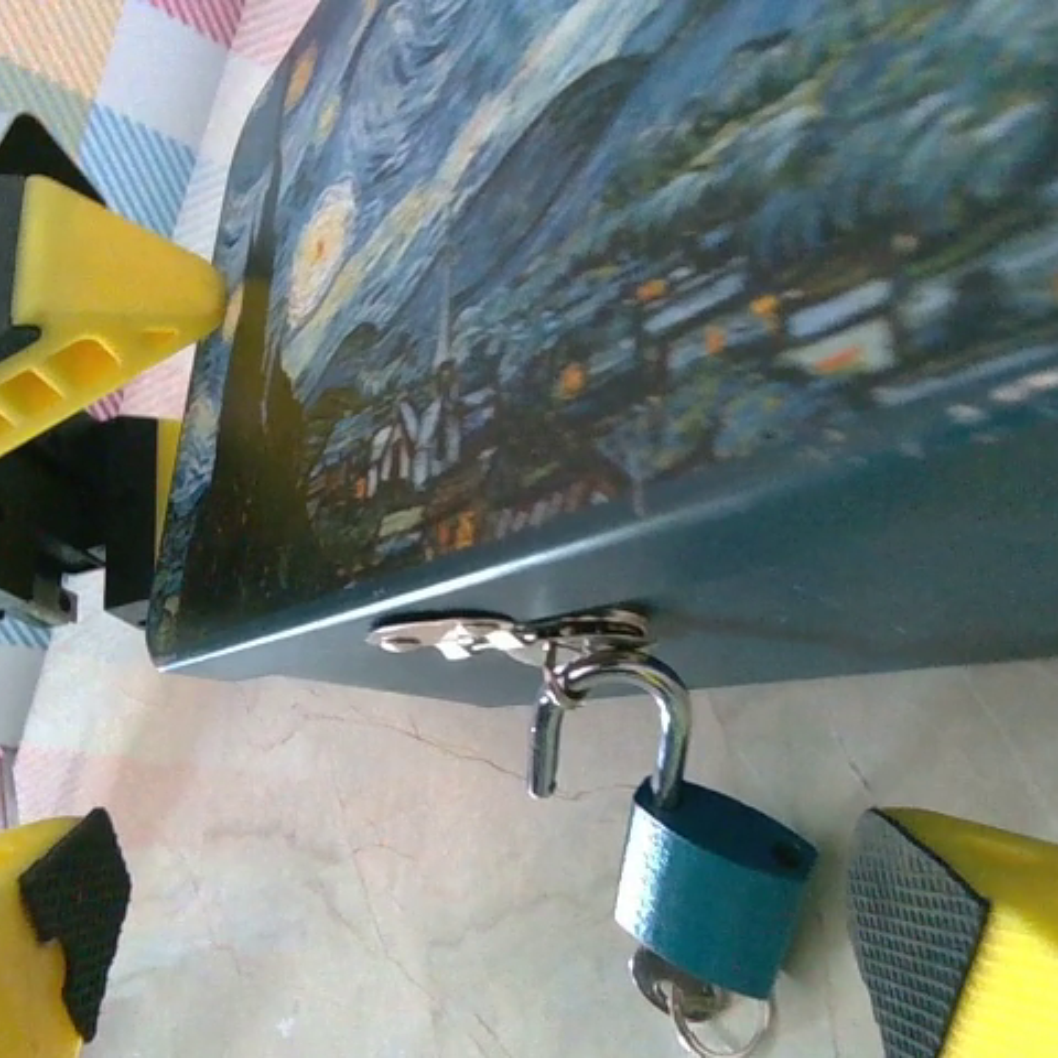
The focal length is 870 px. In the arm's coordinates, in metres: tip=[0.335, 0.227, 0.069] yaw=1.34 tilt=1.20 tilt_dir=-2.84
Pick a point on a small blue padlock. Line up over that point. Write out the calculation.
Small blue padlock: pixel (719, 884)
Where the gripper would land: (729, 878)
Offset right in the picture ≈ -0.001 m
Offset up in the picture ≈ -0.001 m
Picture right, in the arm's axes = (cos(yaw), sin(yaw)) = (cos(1.34), sin(1.34)) = (0.229, 0.973)
Picture up, in the arm's axes = (-sin(yaw), cos(yaw)) = (-0.973, 0.229)
Move = offset right * picture right + offset up * picture up = -0.001 * (0.229, 0.973) + (-0.001) * (-0.973, 0.229) = (0.001, -0.001) m
Goal = tip + move = (0.335, 0.227) + (0.001, -0.001) = (0.336, 0.226) m
Length of the move = sqrt(0.001^2 + (-0.001)^2) = 0.001 m
Lined up already (within 0.02 m)? 0.001 < 0.02, so yes
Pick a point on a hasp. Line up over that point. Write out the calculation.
Hasp: pixel (499, 642)
Where the gripper would land: (729, 878)
Offset right in the picture ≈ 0.006 m (measured in the arm's xy plane; from this camera angle, the point appears left of the landing spot)
Offset up in the picture ≈ 0.023 m
Picture right, in the arm's axes = (cos(yaw), sin(yaw)) = (cos(1.34), sin(1.34)) = (0.229, 0.973)
Picture up, in the arm's axes = (-sin(yaw), cos(yaw)) = (-0.973, 0.229)
Move = offset right * picture right + offset up * picture up = 0.006 * (0.229, 0.973) + 0.023 * (-0.973, 0.229) = (-0.021, 0.011) m
Goal = tip + move = (0.335, 0.227) + (-0.021, 0.011) = (0.314, 0.238) m
Length of the move = sqrt((-0.021)^2 + 0.011^2) = 0.024 m
Lined up already (within 0.02 m)? 0.024 >= 0.02, so no
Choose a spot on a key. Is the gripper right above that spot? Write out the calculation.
Key: pixel (695, 1010)
Where the gripper would land: (729, 878)
Offset right in the picture ≈ -0.021 m
Offset up in the picture ≈ -0.016 m
Picture right, in the arm's axes = (cos(yaw), sin(yaw)) = (cos(1.34), sin(1.34)) = (0.229, 0.973)
Picture up, in the arm's axes = (-sin(yaw), cos(yaw)) = (-0.973, 0.229)
Move = offset right * picture right + offset up * picture up = -0.021 * (0.229, 0.973) + (-0.016) * (-0.973, 0.229) = (0.011, -0.024) m
Goal = tip + move = (0.335, 0.227) + (0.011, -0.024) = (0.346, 0.203) m
Length of the move = sqrt(0.011^2 + (-0.024)^2) = 0.026 m
Lined up (within 0.02 m)? 0.026 >= 0.02, so no
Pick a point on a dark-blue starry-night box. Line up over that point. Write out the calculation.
Dark-blue starry-night box: pixel (695, 265)
Where the gripper would land: (729, 878)
Offset right in the picture ≈ 0.049 m (measured in the arm's xy plane; from this camera angle, the point appears left of the landing spot)
Offset up in the picture ≈ 0.038 m
Picture right, in the arm's axes = (cos(yaw), sin(yaw)) = (cos(1.34), sin(1.34)) = (0.229, 0.973)
Picture up, in the arm's axes = (-sin(yaw), cos(yaw)) = (-0.973, 0.229)
Move = offset right * picture right + offset up * picture up = 0.049 * (0.229, 0.973) + 0.038 * (-0.973, 0.229) = (-0.026, 0.056) m
Goal = tip + move = (0.335, 0.227) + (-0.026, 0.056) = (0.309, 0.283) m
Length of the move = sqrt((-0.026)^2 + 0.056^2) = 0.062 m
Lined up already (within 0.02 m)? 0.062 >= 0.02, so no
